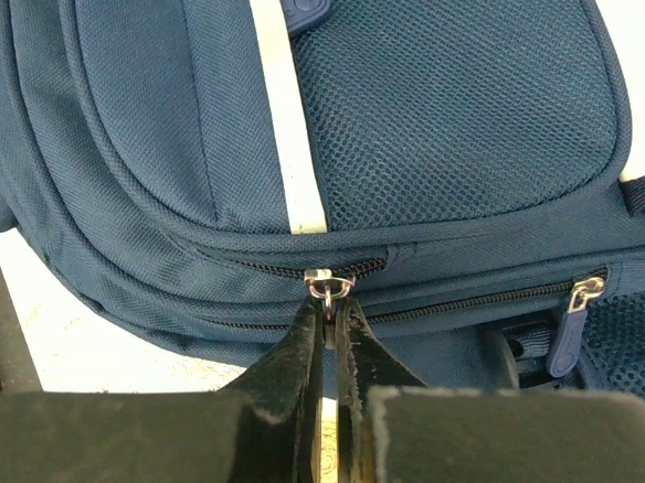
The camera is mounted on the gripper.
Query: For the surface at (x=114, y=343) and the surface at (x=123, y=183), how much farther from the camera is the first? Round it.
Result: 0.10 metres more distance.
Query: I'd like the distance from the camera to the surface at (x=561, y=128). Round it.
Result: Around 0.14 metres.
Query: From this vantage point, how far off is the surface at (x=571, y=213)? Round it.
Result: It's 0.15 metres away.
Query: The surface at (x=186, y=40) is how far from the camera? Round it.
Result: Around 0.15 metres.
Query: Is the surface at (x=23, y=154) more distant from the camera than 0.079 metres?
Result: yes
Query: please estimate depth for the surface at (x=39, y=162)
Round it.
Result: 0.15 metres.
